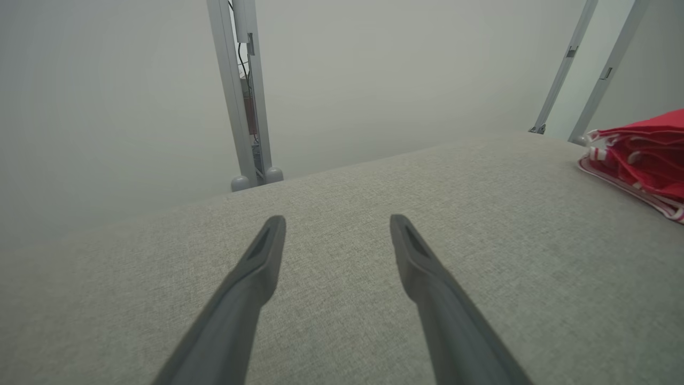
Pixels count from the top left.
Which of the two, pixel column 515, row 66 or pixel column 385, row 338, is further from the camera? pixel column 515, row 66
Camera-to-pixel column 381, row 290 range? 6.8 in
Looking at this photo, what's the depth of pixel column 372, row 94? 24.1 in
